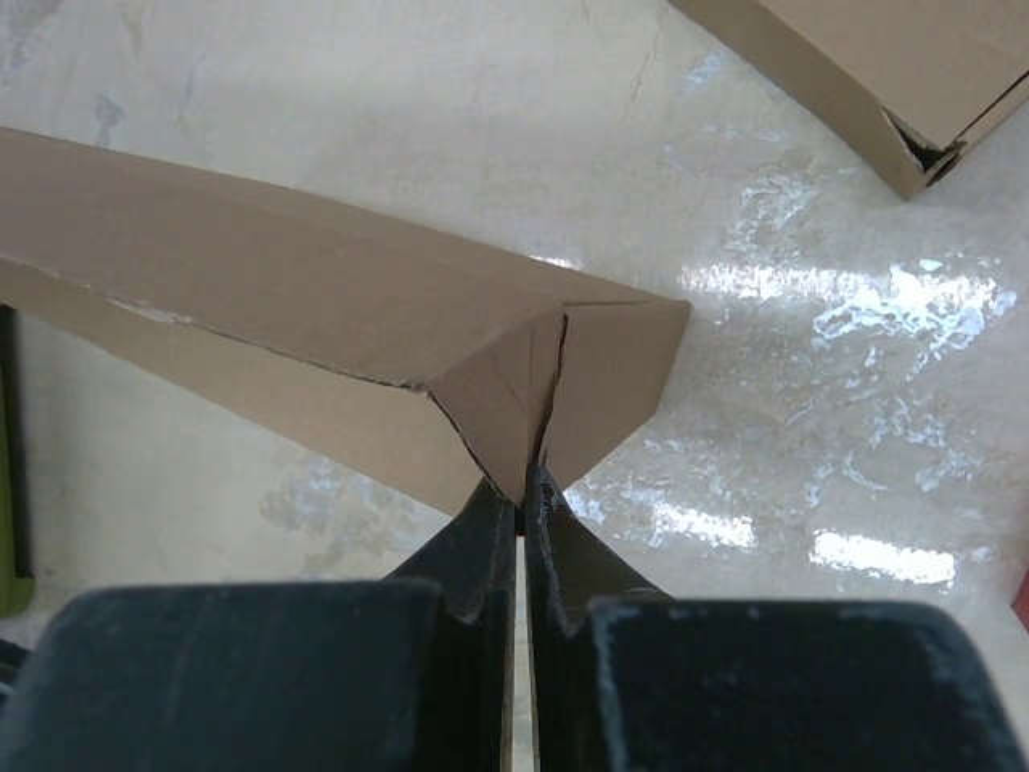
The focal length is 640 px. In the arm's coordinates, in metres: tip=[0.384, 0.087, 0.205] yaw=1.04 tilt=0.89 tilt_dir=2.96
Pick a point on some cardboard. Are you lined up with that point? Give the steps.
Cardboard: pixel (426, 357)
Going straight down, the gripper lands at: (570, 451)
Gap right in the picture: about -0.008 m
Gap up in the picture: about 0.027 m
Picture right, in the arm's axes = (cos(yaw), sin(yaw)) = (cos(1.04), sin(1.04)) = (0.506, 0.862)
Picture up, in the arm's axes = (-sin(yaw), cos(yaw)) = (-0.862, 0.506)
Move = gap right * picture right + gap up * picture up = -0.008 * (0.506, 0.862) + 0.027 * (-0.862, 0.506) = (-0.027, 0.007) m
New position = tip + move = (0.384, 0.087) + (-0.027, 0.007) = (0.357, 0.094) m
Length of the move = sqrt((-0.027)^2 + 0.007^2) = 0.028 m
Lined up (within 0.02 m)? 0.028 >= 0.02, so no
